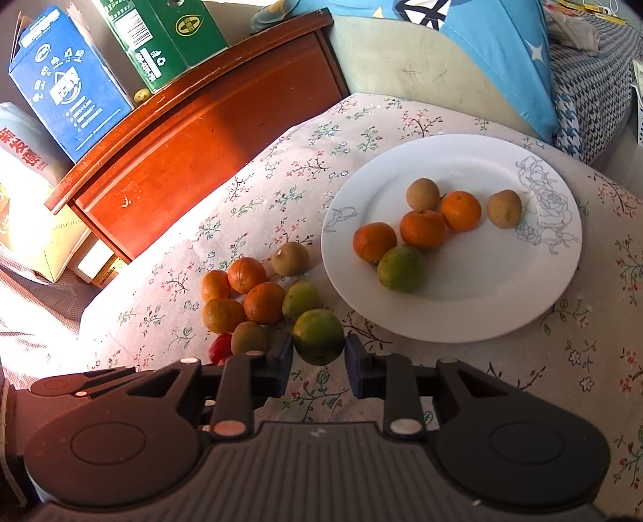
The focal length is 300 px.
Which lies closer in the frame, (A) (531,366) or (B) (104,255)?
(A) (531,366)

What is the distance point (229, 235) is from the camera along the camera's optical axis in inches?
12.92

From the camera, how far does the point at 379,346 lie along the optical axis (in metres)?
0.181

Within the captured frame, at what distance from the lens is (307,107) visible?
41.8 centimetres

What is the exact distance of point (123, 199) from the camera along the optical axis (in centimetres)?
35.4

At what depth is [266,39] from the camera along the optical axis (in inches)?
12.28

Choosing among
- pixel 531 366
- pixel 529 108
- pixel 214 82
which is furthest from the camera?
pixel 214 82

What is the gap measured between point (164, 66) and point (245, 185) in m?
0.201

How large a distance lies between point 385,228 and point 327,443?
0.164m

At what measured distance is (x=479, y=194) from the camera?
0.689ft

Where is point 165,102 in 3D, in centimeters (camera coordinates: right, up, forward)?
(-19.2, 21.2, 30.0)

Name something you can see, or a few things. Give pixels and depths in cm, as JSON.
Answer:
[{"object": "red-brown wooden cabinet", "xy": [193, 149], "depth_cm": 37.1}, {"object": "green mandarin", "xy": [318, 336], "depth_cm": 13.7}, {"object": "white plate", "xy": [482, 289], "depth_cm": 16.7}]

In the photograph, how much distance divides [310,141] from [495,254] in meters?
0.285

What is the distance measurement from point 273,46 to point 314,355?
39.8 centimetres

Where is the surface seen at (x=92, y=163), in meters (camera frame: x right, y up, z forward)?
(-0.292, 0.138, 0.290)

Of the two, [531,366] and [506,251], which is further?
[506,251]

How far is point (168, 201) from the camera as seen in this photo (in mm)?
393

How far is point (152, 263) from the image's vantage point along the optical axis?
1.198ft
